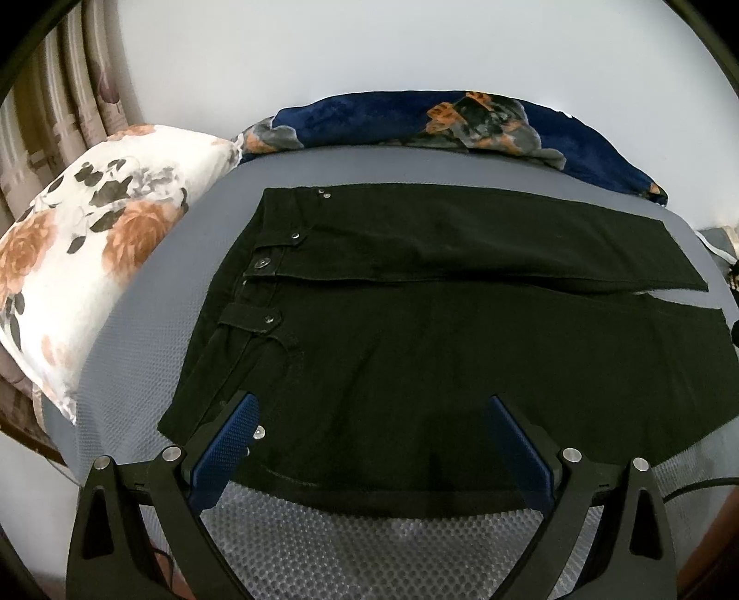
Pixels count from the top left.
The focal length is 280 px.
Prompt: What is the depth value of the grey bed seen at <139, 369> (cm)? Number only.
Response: 22.4

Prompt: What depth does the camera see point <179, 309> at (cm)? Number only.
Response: 27.1

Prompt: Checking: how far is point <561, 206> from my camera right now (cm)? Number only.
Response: 34.8

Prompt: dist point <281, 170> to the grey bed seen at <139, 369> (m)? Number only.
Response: 0.408

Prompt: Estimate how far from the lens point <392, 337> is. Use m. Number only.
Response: 0.226

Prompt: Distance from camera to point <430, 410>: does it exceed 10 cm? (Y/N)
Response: Y

